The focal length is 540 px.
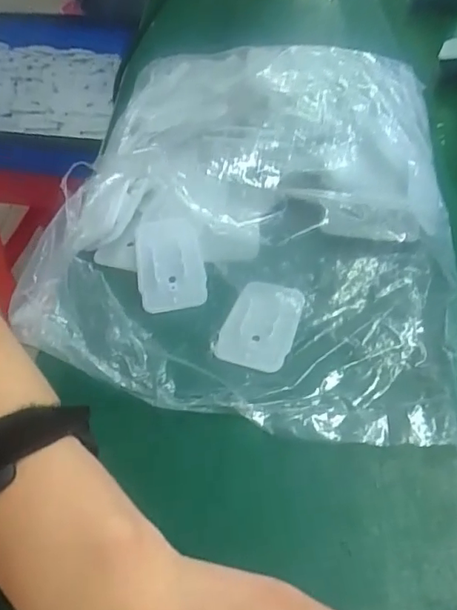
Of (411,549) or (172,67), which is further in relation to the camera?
(172,67)

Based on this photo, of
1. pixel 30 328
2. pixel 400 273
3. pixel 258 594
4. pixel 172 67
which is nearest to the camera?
pixel 258 594

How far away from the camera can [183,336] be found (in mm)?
345

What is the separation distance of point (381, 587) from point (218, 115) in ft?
1.106

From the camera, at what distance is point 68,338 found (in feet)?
1.040

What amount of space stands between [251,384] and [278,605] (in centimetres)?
14.1

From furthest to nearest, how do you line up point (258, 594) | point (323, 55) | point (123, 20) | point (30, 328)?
point (123, 20), point (323, 55), point (30, 328), point (258, 594)

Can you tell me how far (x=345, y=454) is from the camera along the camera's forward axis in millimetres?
284

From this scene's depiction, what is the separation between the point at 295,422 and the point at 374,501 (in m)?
0.056

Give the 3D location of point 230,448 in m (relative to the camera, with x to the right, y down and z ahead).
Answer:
(0.001, 0.080, 0.299)

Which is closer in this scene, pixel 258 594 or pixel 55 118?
pixel 258 594

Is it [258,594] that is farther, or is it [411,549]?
[411,549]

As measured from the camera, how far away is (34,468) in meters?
0.211

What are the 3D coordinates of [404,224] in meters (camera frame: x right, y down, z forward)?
(0.125, -0.057, 0.385)

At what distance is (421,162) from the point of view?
401mm

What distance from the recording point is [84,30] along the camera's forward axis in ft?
3.391

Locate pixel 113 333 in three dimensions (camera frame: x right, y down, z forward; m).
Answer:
(-0.067, 0.017, 0.317)

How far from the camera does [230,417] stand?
0.996 feet

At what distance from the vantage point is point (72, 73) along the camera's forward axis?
1.031 metres

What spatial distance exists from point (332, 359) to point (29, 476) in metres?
0.183

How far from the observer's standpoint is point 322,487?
0.917 ft

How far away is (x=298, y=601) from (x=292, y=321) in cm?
17.6

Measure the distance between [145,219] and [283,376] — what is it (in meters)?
0.156
